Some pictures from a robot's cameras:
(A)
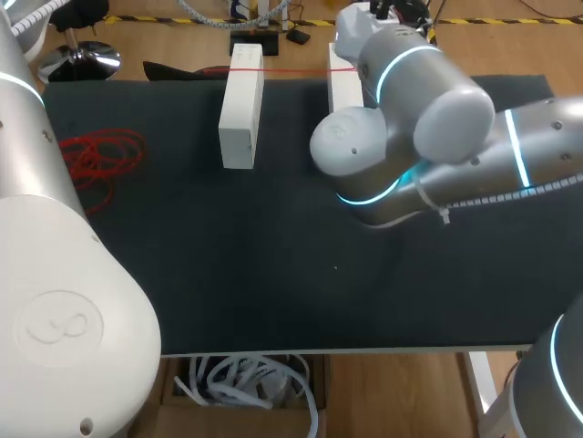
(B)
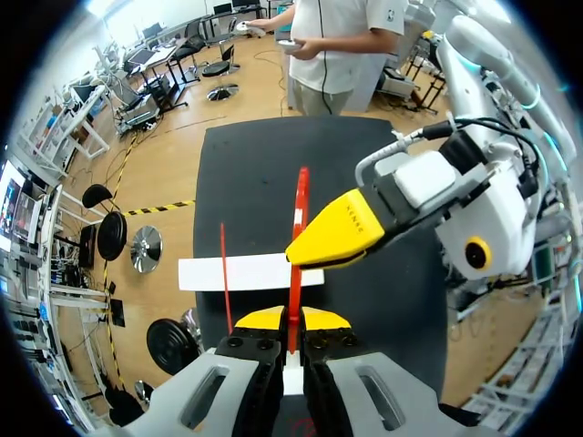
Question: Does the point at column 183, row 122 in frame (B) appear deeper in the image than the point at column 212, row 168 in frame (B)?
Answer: Yep.

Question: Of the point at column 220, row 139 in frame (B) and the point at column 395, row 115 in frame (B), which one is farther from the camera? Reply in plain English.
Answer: Looks like the point at column 395, row 115 in frame (B).

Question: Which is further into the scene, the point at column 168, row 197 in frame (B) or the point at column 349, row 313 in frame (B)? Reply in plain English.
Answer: The point at column 168, row 197 in frame (B) is more distant.

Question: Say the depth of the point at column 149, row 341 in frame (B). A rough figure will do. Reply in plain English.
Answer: The point at column 149, row 341 in frame (B) sits about 63 cm away.

